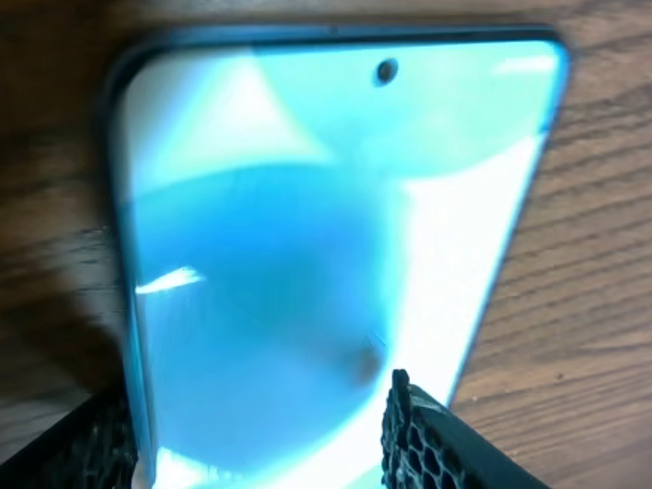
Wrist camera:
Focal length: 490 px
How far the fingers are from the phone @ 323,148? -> 5.1 cm
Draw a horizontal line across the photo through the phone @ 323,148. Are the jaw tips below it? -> yes
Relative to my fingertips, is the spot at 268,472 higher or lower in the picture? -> lower
